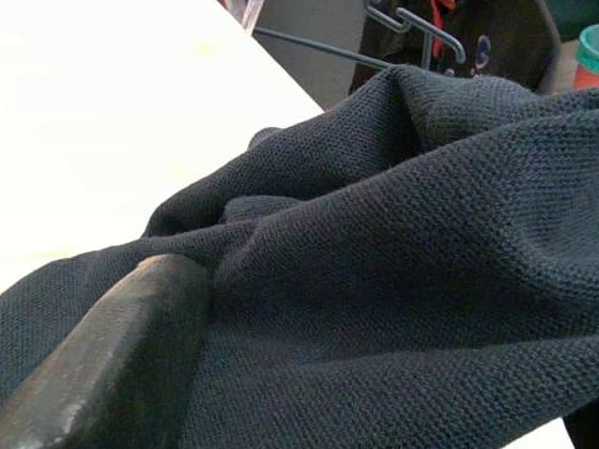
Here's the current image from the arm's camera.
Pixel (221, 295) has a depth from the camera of 10 centimeters.
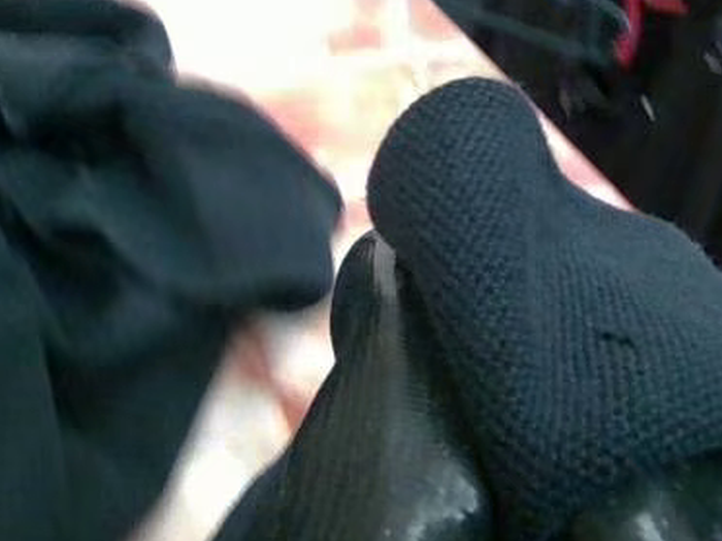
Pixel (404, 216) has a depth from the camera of 7 centimeters.
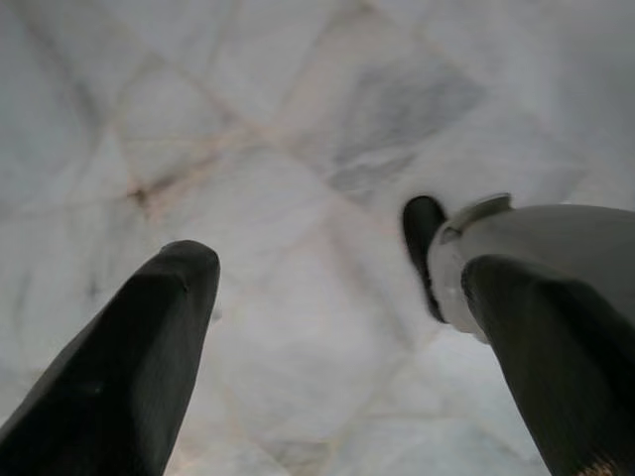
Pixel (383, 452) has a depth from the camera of 65 centimeters.
